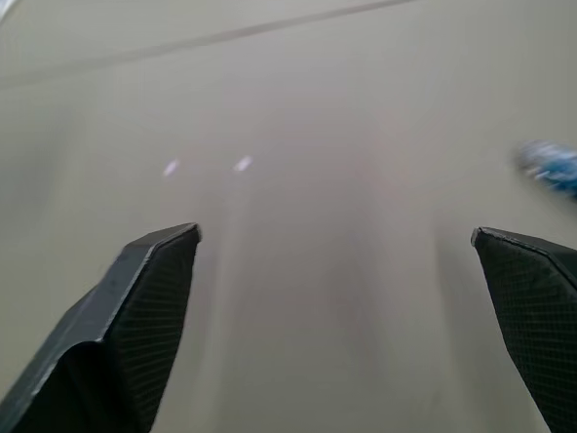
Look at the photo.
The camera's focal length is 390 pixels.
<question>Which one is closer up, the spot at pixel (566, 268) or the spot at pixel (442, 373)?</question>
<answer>the spot at pixel (566, 268)</answer>
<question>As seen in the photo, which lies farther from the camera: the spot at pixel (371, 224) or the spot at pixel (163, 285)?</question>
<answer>the spot at pixel (371, 224)</answer>
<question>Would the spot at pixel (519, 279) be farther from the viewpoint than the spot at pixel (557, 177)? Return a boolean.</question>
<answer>false</answer>
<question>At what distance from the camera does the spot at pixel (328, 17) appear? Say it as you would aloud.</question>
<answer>twenty-two centimetres</answer>
